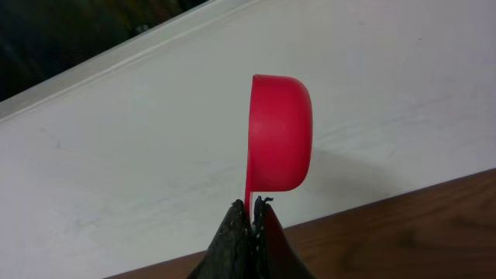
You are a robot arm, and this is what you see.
Prompt: What's the horizontal offset of the red plastic measuring scoop from the tool tip in this view in mm? Tell me briefly.
Response: That's 13 millimeters right.

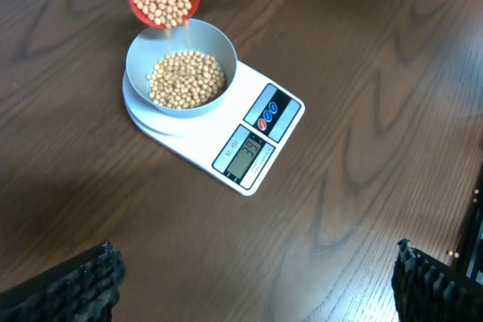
Prompt: What's the horizontal offset of the scale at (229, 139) from the tool tip in this view in mm? Tell me briefly.
Response: That's 39 millimeters left.

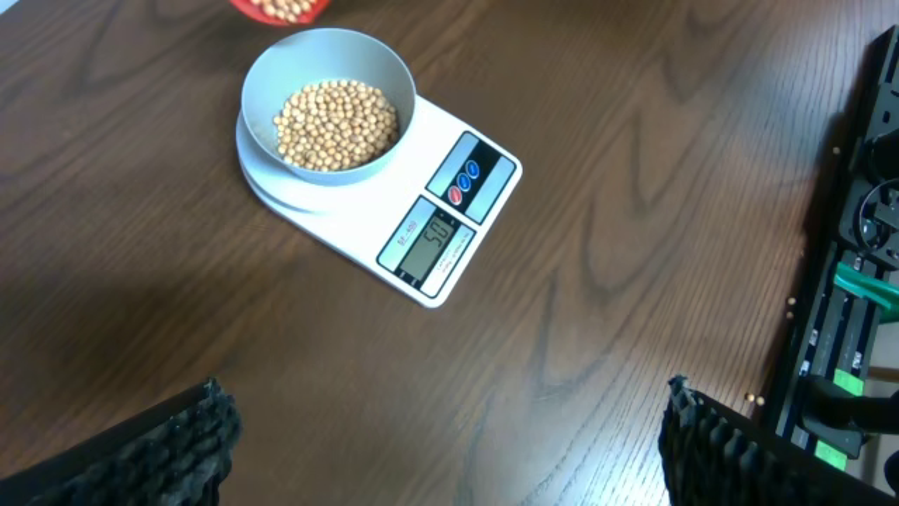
Prompt: What's the horizontal offset of the white rectangular digital scale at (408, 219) from the tool tip in this view in mm? Tell me briefly.
Response: That's 36 millimeters left.

